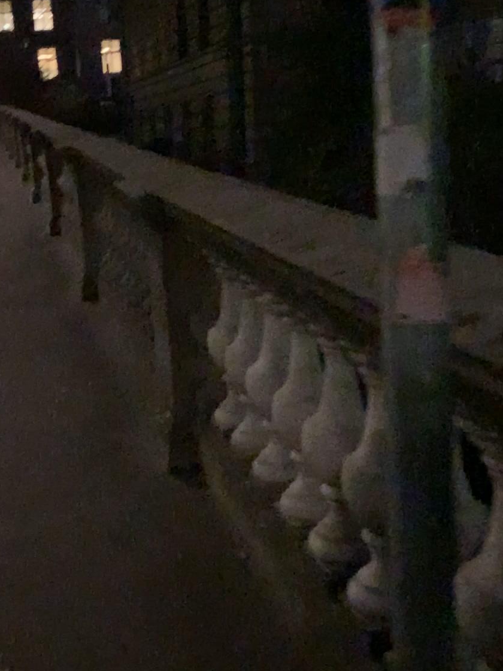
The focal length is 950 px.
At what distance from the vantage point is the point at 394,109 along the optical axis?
3.21 feet

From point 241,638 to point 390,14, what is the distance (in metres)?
1.91

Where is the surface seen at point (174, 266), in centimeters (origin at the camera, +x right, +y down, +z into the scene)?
(-28, -26, 350)

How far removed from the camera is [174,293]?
3.56m

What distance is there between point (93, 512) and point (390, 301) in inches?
94.7

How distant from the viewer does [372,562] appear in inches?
79.3

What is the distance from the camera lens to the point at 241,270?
2.71 metres

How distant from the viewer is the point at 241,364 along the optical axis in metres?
2.93

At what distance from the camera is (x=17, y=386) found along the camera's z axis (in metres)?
4.70

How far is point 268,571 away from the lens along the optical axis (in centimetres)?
267

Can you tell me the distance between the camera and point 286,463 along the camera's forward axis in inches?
104

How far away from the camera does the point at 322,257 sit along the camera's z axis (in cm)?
190

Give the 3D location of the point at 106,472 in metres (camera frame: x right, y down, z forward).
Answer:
(-0.55, 0.52, 3.60)

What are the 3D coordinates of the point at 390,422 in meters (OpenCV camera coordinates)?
(0.16, 0.10, 1.10)
